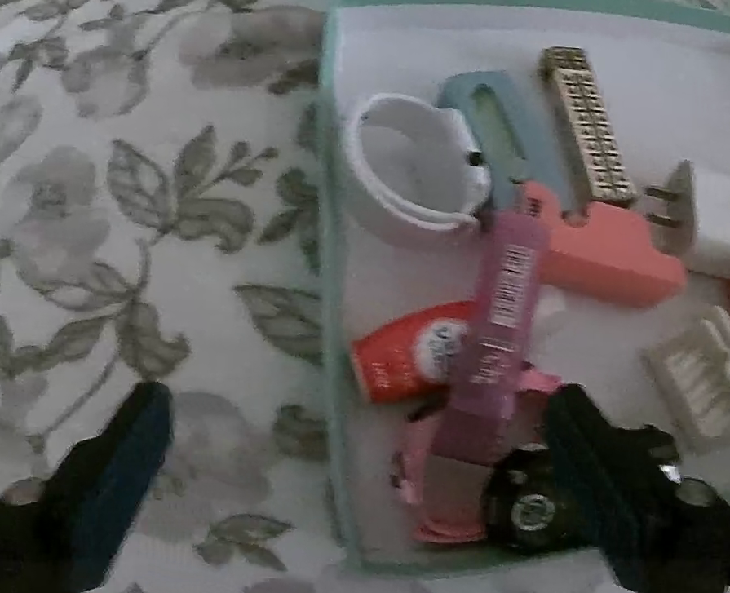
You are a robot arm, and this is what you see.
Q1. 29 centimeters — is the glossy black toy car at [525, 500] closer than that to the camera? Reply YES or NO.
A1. YES

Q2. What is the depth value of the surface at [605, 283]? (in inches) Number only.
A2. 6.5

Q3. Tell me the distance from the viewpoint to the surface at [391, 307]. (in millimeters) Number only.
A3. 179

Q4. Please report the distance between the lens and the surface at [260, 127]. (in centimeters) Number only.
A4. 20.5

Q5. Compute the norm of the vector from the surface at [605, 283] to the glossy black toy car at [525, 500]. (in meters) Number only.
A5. 0.081

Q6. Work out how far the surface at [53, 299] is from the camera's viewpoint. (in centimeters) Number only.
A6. 18.5

